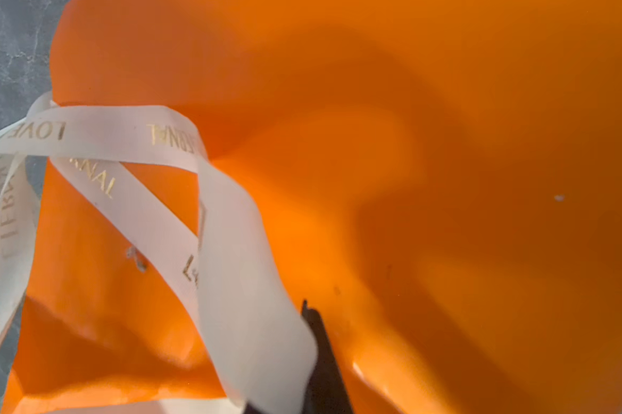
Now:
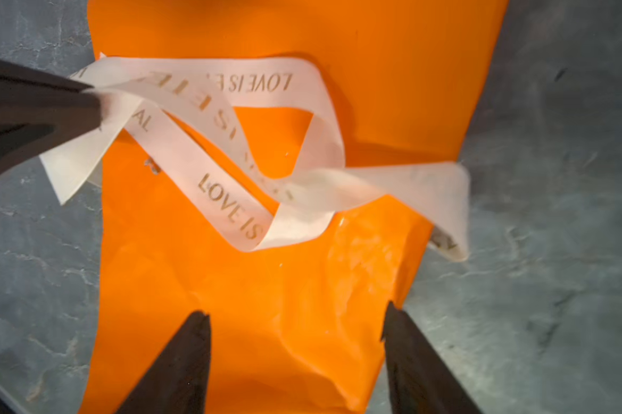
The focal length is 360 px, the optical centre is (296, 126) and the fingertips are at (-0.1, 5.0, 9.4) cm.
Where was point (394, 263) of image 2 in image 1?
out of view
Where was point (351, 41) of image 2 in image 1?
[380, 274]
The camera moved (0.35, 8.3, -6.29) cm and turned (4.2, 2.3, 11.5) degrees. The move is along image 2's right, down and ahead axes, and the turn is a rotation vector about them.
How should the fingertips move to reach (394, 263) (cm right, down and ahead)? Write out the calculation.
In image 1: out of view, so can't triangulate
Depth by eye ≈ 16.2 cm
Right of the camera ≈ 4.4 cm
Down from the camera ≈ 5.8 cm
From the fingertips = (right, down, depth) − fingertips = (4.4, 5.8, 16.2) − (-0.1, 5.0, 9.4) = (4.5, 0.8, 6.8) cm
Between the fingers? no
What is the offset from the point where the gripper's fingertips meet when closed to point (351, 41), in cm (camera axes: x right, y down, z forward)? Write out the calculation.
In image 1: (380, 274)
Lens distortion: small
Corrected for the turn = (380, 274) rotated by (-4.2, -2.3, -11.5) degrees = (398, 285)
Shift in y = 285 − 41 = 244 px
Pixels from centre = 285 − 126 = 159 px
Depth = (focal length × move down − pixels from centre × move ahead) ÷ shift = (360 × 8.3 − 159 × (-6.29)) ÷ 244 = (2988 − (-1000.11)) ÷ 244 = 3988.11 ÷ 244 = 16.3 cm
Right of the camera ≈ 2.5 cm
Down from the camera ≈ -3.6 cm
From the fingertips = (right, down, depth) − fingertips = (2.5, -3.6, 16.3) − (-0.1, 5.0, 9.4) = (2.6, -8.6, 6.9) cm
Between the fingers? no
